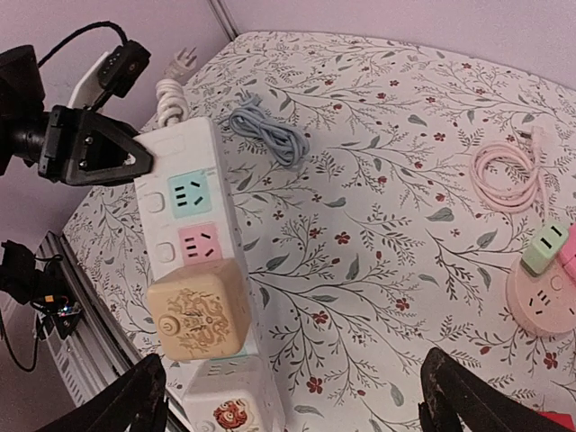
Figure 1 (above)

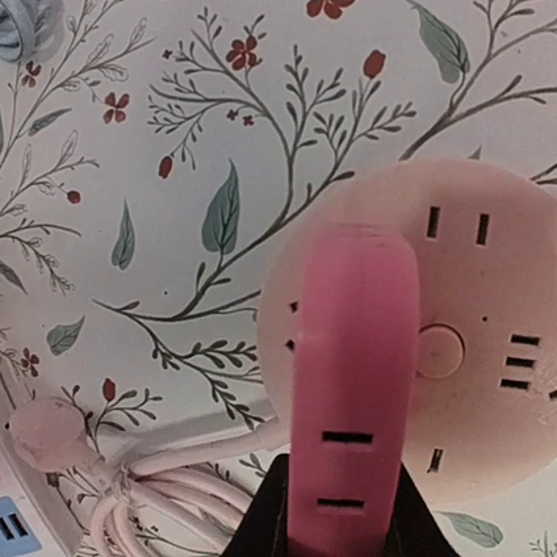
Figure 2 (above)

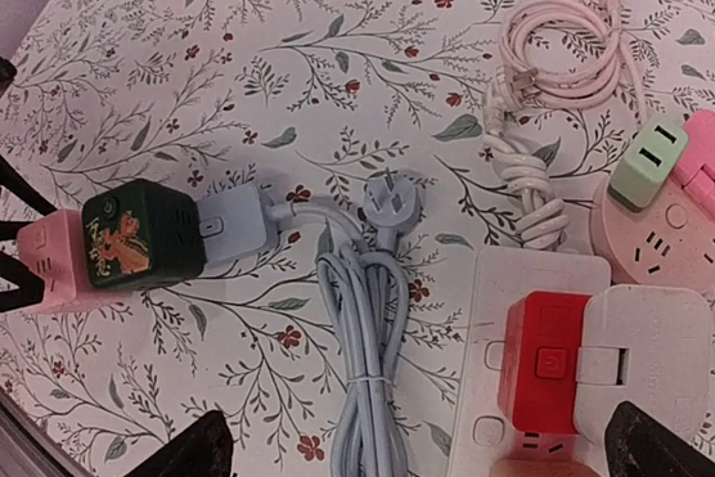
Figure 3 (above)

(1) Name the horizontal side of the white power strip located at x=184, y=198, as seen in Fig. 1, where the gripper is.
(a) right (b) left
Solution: a
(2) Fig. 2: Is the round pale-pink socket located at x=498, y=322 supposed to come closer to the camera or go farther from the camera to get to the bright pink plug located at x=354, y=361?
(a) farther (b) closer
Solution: b
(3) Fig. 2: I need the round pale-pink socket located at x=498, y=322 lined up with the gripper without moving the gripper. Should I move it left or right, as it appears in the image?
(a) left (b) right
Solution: a
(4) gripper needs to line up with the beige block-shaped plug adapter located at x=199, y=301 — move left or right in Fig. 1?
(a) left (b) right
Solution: a
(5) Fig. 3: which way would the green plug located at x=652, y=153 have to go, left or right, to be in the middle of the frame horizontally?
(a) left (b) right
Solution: a
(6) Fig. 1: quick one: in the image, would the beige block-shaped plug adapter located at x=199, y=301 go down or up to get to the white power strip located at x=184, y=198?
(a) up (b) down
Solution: a
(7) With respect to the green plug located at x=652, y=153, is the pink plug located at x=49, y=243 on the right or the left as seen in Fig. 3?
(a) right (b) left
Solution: b
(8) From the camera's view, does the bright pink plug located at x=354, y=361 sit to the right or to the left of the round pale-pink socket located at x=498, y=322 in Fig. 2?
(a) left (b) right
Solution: a
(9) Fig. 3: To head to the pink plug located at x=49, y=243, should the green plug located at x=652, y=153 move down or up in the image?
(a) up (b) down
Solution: b
